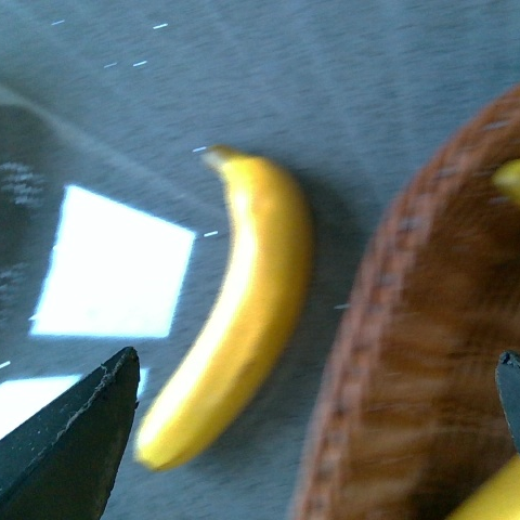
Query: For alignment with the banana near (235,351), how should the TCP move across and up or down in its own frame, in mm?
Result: 31 to the left / 72 down
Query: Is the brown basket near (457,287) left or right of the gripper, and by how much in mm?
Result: 68 to the right
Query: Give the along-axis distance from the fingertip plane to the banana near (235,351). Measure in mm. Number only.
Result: 85
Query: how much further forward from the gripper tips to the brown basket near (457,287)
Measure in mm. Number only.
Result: 81
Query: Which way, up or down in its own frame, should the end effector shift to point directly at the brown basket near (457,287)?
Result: down
